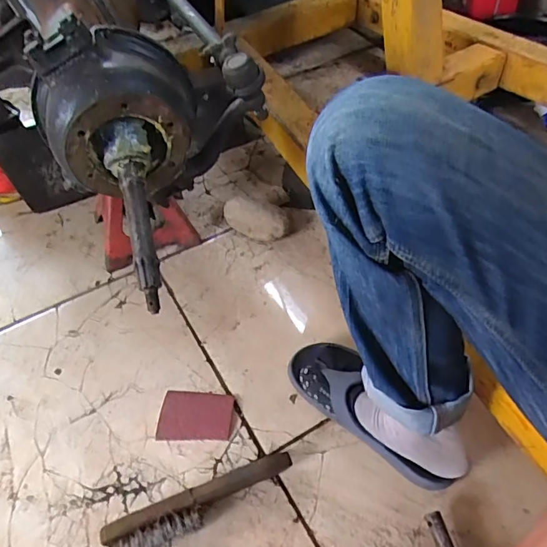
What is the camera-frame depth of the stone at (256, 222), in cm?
87.4
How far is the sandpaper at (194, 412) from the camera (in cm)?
67.4
